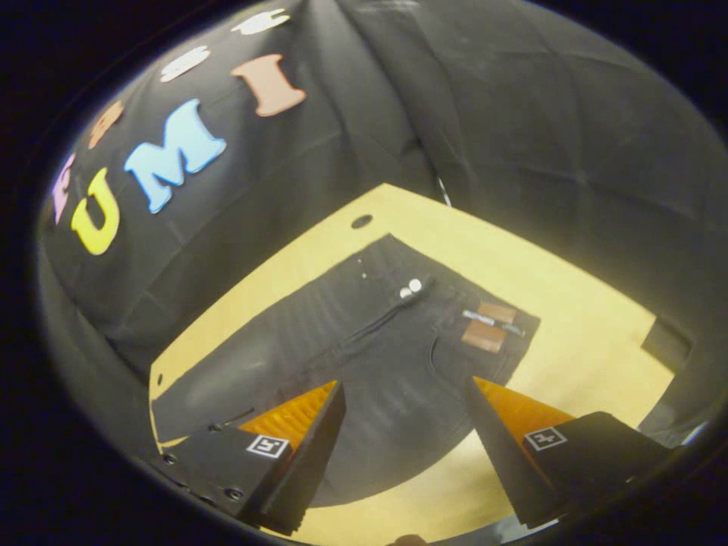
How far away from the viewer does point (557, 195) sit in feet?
1.513

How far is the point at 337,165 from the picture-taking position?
0.816m

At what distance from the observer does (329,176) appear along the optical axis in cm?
83.4

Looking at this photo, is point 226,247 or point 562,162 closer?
point 562,162

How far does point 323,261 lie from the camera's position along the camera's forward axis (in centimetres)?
52.9

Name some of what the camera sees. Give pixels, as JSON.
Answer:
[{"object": "jeans", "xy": [369, 350]}]

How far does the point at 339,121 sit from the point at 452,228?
63.4 centimetres

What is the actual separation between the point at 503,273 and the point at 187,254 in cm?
97.0

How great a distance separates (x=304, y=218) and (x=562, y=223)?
83.6 cm

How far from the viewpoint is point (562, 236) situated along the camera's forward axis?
0.516m

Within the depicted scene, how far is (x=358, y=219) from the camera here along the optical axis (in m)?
0.596

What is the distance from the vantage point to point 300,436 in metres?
0.081

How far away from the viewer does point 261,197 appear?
0.789 meters

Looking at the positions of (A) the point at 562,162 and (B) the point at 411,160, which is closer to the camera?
(A) the point at 562,162

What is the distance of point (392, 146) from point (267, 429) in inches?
37.38

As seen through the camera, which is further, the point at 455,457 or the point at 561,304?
the point at 561,304

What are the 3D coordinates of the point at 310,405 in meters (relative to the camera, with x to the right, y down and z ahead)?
(-0.030, 0.078, 0.112)

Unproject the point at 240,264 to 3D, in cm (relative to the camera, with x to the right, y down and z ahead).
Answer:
(-47.6, -4.7, 88.0)
